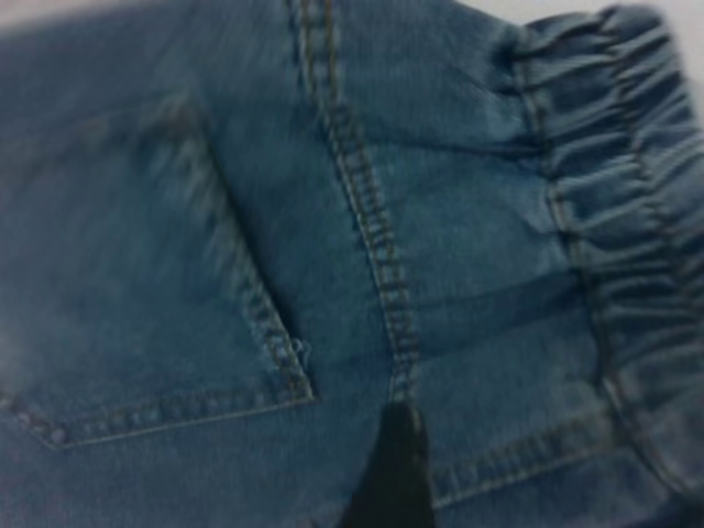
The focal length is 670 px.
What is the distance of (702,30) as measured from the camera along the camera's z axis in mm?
291

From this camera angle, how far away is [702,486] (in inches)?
11.18

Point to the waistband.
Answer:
[616,220]
